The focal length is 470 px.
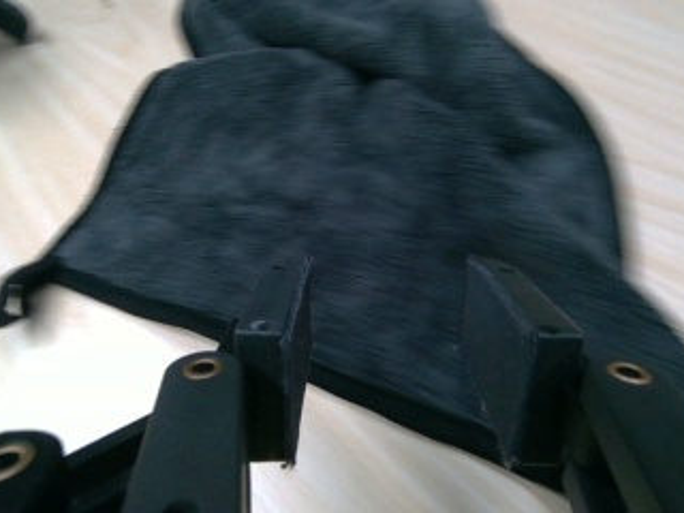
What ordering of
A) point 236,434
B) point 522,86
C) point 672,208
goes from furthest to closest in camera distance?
point 522,86, point 672,208, point 236,434

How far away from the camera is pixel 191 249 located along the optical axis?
0.21m

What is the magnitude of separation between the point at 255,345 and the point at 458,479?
4.47 inches

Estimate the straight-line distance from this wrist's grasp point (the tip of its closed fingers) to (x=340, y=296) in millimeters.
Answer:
81

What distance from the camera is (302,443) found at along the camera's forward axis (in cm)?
16.2

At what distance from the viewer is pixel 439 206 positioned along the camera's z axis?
0.21 metres

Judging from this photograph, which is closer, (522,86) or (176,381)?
(176,381)

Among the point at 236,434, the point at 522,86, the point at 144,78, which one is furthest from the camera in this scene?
the point at 144,78

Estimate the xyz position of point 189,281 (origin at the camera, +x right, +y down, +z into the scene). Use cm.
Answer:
(-6.7, 1.1, 20.2)

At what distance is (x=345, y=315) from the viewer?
187 mm

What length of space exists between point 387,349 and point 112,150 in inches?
7.35

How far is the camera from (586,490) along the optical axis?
6.3 centimetres

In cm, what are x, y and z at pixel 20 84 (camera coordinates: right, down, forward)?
(-21.1, -11.3, 30.2)

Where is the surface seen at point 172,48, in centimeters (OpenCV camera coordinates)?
(-11.5, -14.1, 31.2)

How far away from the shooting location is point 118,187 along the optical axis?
0.24 meters

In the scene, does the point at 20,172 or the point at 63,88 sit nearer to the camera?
the point at 20,172

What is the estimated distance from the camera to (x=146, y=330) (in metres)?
0.19

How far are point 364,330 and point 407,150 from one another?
0.10m

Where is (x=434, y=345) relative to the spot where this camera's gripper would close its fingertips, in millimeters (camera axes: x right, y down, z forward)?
(27, 27, 64)

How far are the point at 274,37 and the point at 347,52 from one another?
5.4 cm

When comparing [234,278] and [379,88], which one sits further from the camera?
[379,88]

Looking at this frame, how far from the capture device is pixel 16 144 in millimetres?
267

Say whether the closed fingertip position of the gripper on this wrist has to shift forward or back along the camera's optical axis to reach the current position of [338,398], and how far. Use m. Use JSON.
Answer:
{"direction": "forward", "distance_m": 0.058}

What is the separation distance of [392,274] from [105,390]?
122 mm

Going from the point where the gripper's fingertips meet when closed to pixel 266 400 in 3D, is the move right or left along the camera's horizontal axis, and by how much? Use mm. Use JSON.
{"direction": "left", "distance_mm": 21}

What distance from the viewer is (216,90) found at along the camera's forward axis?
26.3 cm

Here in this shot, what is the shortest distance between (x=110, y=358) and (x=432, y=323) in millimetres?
130
